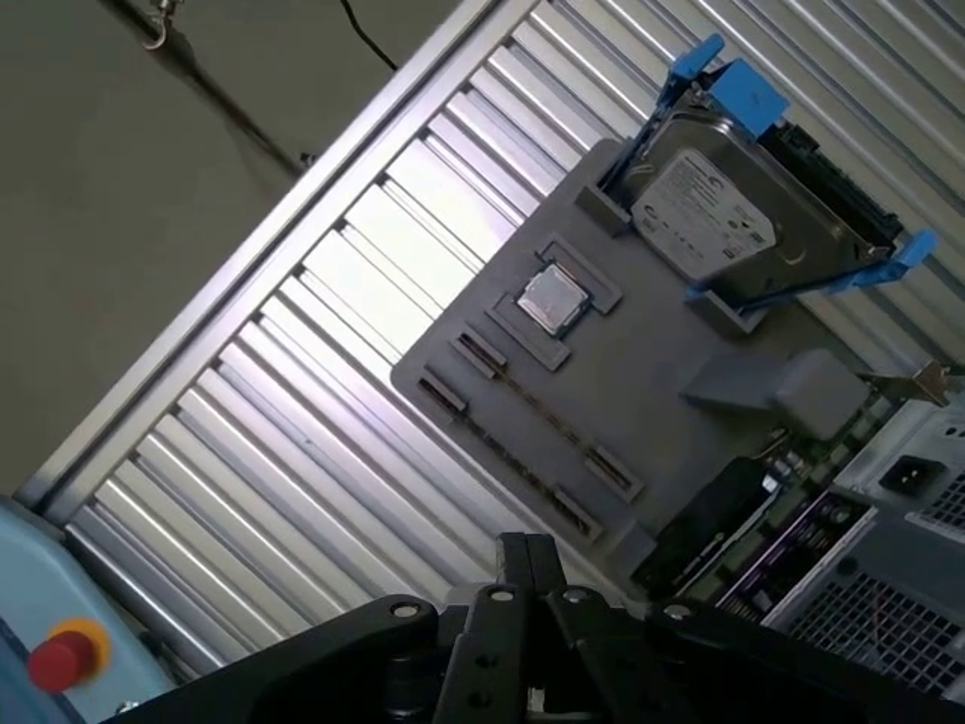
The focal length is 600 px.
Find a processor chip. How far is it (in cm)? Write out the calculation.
Pixel: (554, 300)
Edge pixels: (532, 279), (573, 320)
Size in pixels = sqrt((573 - 532)^2 + (320 - 279)^2) = 58 px
Actual size ≈ 3.5 cm
Depth = focal length * actual size / size in pixels = 600 * 3.5 / 58 = 36.2 cm
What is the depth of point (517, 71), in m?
0.376
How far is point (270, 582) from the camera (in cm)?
38.1
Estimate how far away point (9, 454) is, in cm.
111.7
